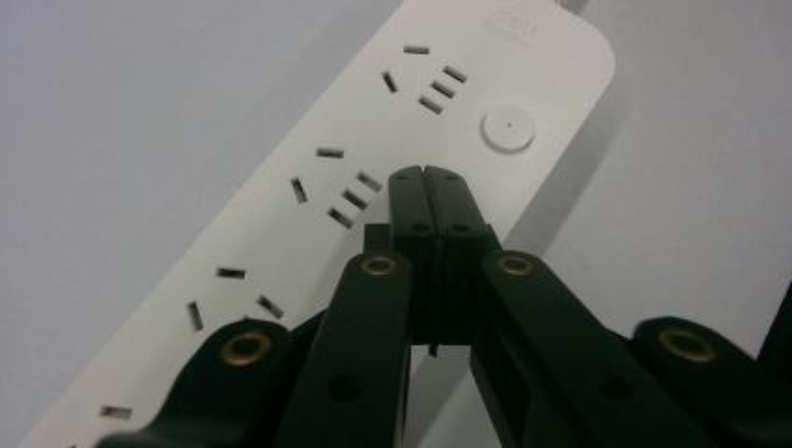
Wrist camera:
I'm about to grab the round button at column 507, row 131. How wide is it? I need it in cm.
roughly 1.5 centimeters
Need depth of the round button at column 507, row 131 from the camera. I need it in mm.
The camera is 114 millimeters from the round button at column 507, row 131.
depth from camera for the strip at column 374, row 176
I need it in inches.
That's 4.5 inches.
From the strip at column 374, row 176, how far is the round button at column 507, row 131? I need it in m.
Approximately 0.040 meters.
